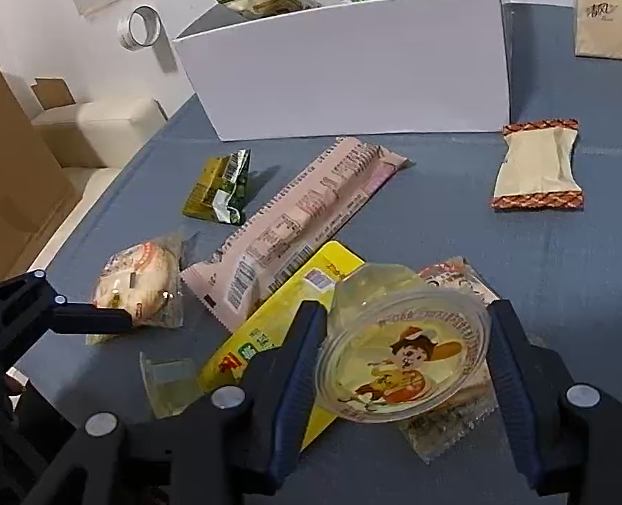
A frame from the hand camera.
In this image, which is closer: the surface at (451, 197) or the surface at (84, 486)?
surface at (84, 486)
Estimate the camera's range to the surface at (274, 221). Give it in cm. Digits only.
29.0
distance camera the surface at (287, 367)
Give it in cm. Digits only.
9.1
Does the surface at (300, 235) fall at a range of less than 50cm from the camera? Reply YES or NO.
YES
